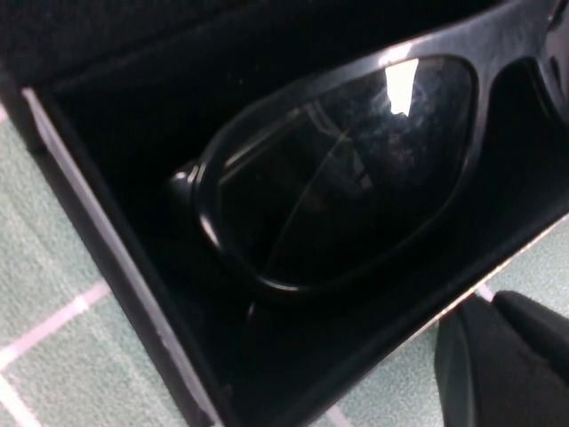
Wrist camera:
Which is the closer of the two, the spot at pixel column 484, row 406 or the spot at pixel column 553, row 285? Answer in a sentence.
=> Of the spot at pixel column 484, row 406 and the spot at pixel column 553, row 285, the one in front from the camera's view is the spot at pixel column 484, row 406.
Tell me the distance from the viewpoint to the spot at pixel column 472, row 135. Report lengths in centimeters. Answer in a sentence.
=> The camera sees the spot at pixel column 472, row 135 at a depth of 10.3cm.
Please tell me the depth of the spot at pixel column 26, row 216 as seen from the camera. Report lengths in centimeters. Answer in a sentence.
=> The estimated depth of the spot at pixel column 26, row 216 from the camera is 10.4cm.
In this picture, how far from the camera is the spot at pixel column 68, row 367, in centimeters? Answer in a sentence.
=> The spot at pixel column 68, row 367 lies at roughly 10.2cm from the camera.
